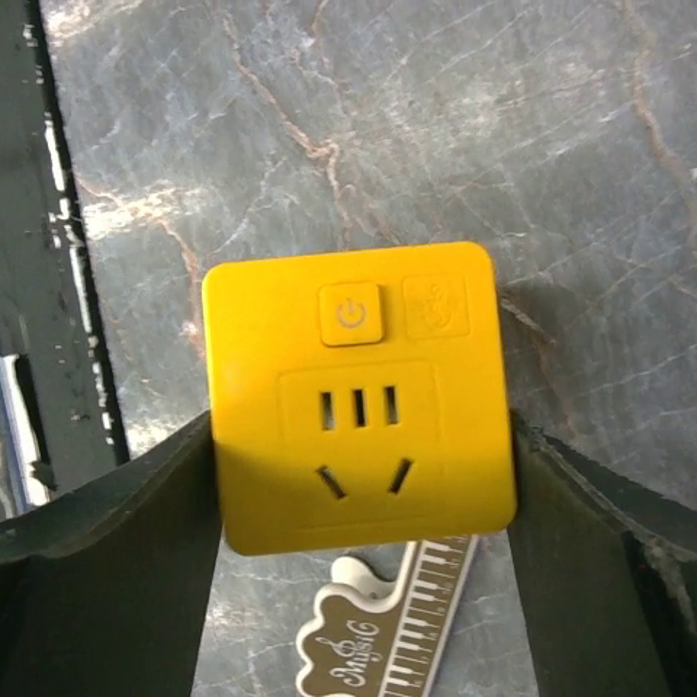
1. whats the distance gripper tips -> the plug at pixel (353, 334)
around 3.3 centimetres
